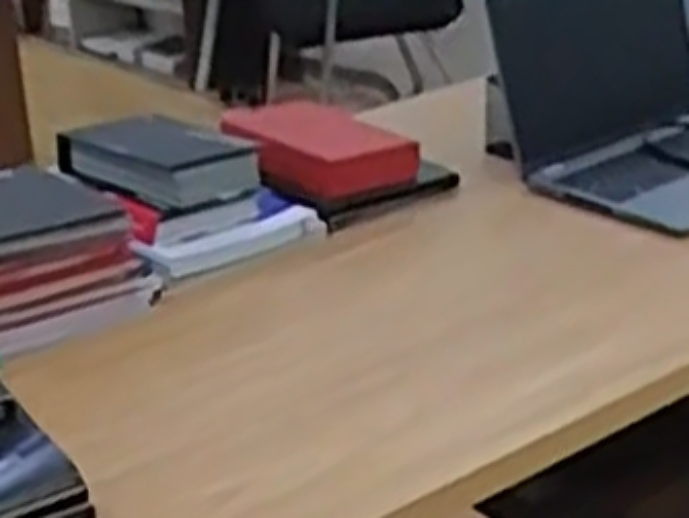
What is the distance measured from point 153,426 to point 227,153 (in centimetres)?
47.4

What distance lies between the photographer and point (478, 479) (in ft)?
3.677

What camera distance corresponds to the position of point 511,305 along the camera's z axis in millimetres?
1410

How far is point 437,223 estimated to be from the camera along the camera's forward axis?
160.6 centimetres

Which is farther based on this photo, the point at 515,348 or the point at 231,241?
the point at 231,241

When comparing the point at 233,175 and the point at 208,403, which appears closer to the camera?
the point at 208,403

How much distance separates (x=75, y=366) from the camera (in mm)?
1318

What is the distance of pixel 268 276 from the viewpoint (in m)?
1.470

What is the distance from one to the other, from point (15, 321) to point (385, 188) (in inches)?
19.20

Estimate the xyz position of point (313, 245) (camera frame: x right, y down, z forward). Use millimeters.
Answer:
(-34, -14, 1534)

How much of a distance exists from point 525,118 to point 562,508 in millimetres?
548

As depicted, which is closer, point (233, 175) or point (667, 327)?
point (667, 327)

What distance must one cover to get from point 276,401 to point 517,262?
0.374m

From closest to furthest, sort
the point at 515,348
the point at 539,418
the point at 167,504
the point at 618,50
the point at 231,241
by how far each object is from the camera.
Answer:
the point at 167,504, the point at 539,418, the point at 515,348, the point at 231,241, the point at 618,50

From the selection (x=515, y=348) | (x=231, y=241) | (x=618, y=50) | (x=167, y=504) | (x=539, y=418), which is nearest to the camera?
(x=167, y=504)

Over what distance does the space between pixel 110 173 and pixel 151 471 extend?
507 mm

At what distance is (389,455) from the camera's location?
115.4cm

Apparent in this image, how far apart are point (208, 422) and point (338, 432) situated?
11.1 centimetres

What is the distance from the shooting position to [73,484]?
1.072m

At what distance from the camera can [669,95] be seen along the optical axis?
1.875 metres

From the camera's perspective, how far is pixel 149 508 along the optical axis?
42.08 inches

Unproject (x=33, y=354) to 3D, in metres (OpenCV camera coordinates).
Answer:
(-0.303, 0.093, 1.344)

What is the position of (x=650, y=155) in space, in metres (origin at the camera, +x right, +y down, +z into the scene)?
(0.368, -0.124, 1.728)
